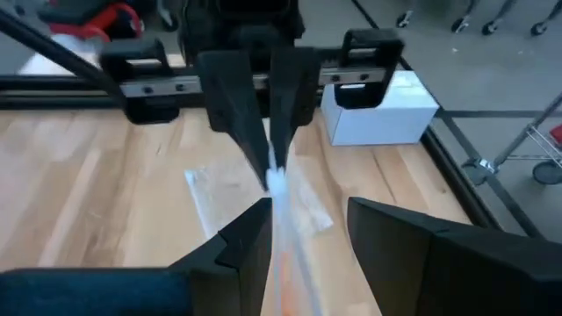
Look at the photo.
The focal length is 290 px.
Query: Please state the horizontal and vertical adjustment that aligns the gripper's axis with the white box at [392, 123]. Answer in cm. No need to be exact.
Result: right 16cm, down 5cm
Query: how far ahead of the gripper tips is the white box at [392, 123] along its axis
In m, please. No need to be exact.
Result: 0.35m
